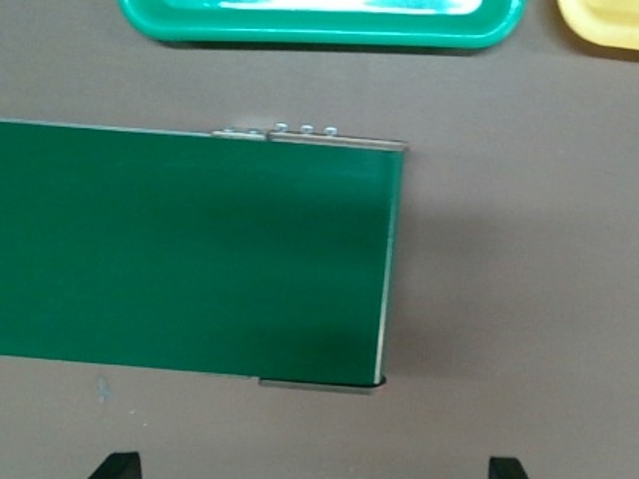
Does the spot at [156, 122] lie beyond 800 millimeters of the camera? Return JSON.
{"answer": false}
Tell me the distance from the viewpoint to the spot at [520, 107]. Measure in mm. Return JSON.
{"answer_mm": 392}
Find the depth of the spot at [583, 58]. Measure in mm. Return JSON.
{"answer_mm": 380}
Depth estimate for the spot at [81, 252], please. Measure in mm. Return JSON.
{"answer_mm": 368}
